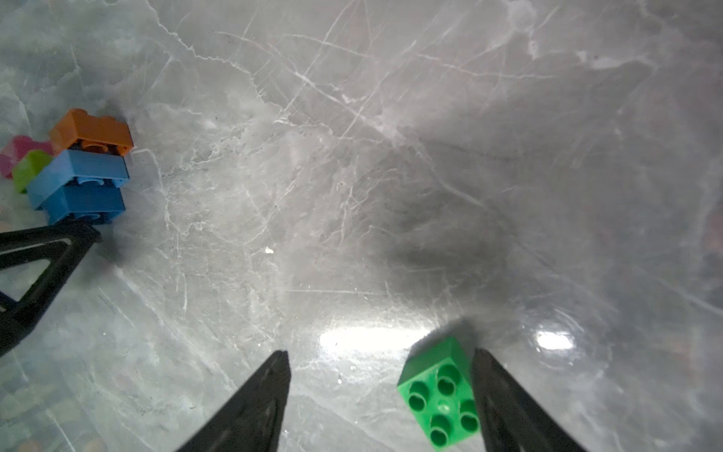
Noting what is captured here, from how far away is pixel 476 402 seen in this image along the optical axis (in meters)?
0.09

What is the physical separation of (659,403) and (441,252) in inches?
3.99

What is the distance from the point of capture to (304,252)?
0.15 meters

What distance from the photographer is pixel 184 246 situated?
0.618 ft

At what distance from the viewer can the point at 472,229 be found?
0.401 ft

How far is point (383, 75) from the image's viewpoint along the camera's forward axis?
0.13m

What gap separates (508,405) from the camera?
0.07 m

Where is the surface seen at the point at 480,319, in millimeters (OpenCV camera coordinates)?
(52, 45, 123)

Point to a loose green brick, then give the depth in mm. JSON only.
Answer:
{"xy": [440, 391], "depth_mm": 109}

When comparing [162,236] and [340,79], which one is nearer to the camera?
[340,79]

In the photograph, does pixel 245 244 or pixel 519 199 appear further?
pixel 245 244

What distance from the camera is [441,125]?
0.407 feet

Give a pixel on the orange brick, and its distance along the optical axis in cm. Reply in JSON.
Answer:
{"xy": [91, 130], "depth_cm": 18.4}

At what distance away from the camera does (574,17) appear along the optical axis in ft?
0.34

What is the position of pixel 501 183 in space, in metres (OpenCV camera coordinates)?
(0.059, -0.016, 0.117)

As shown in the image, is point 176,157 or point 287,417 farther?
point 176,157

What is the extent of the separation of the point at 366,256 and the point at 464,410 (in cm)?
7.8

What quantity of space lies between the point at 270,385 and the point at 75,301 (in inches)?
11.86

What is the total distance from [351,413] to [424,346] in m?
0.06
